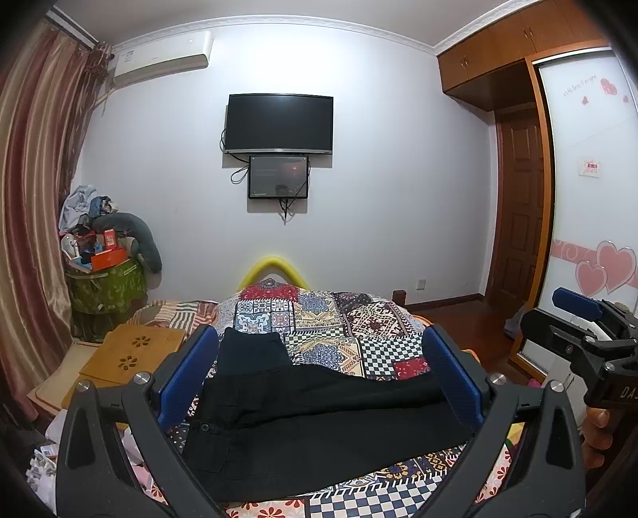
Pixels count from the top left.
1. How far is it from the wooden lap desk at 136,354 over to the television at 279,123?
1.53 m
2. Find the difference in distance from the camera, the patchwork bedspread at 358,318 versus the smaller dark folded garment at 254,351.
0.18 m
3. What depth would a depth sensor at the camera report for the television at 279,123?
1.45 m
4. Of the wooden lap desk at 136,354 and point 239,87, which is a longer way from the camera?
point 239,87
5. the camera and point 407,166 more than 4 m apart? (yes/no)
no
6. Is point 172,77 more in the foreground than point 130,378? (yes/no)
no
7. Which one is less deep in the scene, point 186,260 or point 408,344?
point 408,344
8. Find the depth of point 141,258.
1.39 m
